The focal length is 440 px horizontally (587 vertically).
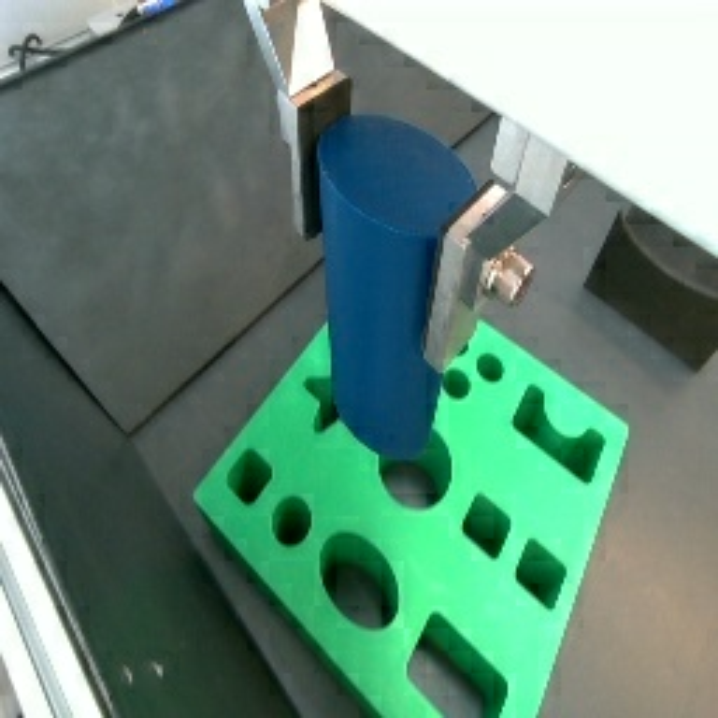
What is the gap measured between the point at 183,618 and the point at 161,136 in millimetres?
293

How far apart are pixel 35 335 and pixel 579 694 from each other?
1.449ft

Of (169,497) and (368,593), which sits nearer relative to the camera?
(368,593)

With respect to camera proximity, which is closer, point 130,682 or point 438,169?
point 438,169

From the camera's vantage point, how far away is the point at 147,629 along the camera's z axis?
21.3cm

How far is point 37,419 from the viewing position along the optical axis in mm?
255

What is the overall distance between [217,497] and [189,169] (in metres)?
0.224

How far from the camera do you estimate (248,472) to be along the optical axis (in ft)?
1.081

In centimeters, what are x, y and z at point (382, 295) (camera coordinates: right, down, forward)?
(1.0, -1.6, 14.0)

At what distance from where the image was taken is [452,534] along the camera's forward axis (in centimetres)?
29.1

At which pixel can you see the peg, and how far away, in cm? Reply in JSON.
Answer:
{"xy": [380, 295], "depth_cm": 14.0}

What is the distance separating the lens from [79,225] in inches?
13.63

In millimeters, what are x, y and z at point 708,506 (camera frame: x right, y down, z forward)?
(292, 88, 355)

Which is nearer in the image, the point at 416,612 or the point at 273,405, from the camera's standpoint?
the point at 416,612

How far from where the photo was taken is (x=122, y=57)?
35.7 cm

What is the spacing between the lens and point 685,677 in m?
0.300

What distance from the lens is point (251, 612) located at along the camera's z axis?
0.314 m

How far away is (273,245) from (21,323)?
0.213 m
